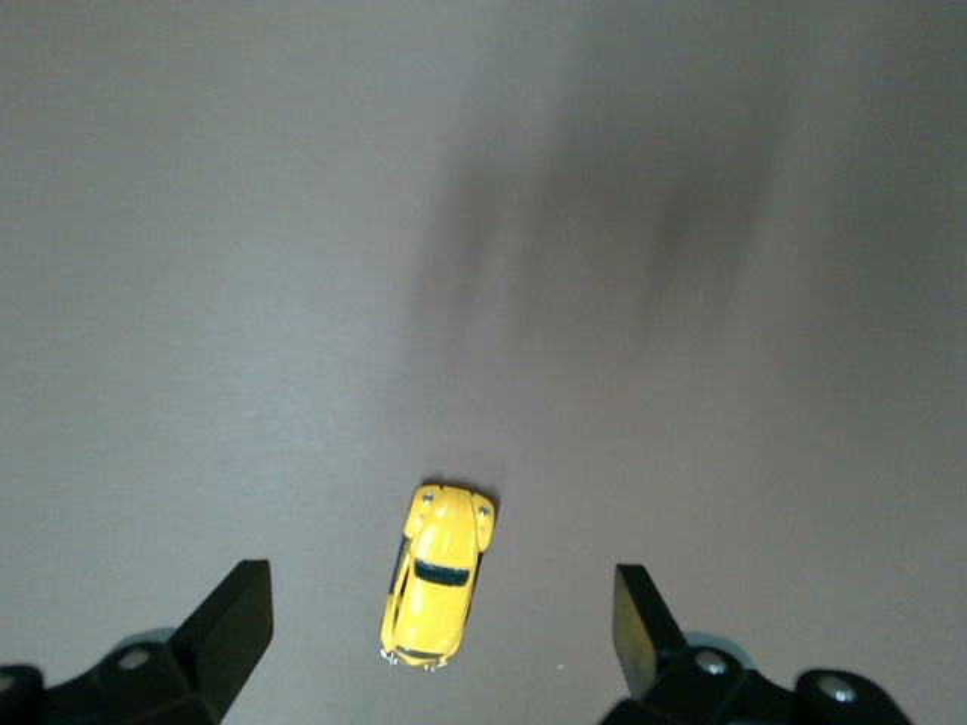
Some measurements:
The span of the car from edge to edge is 45 mm.
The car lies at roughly 311 mm from the camera.
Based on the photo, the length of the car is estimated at 105 mm.
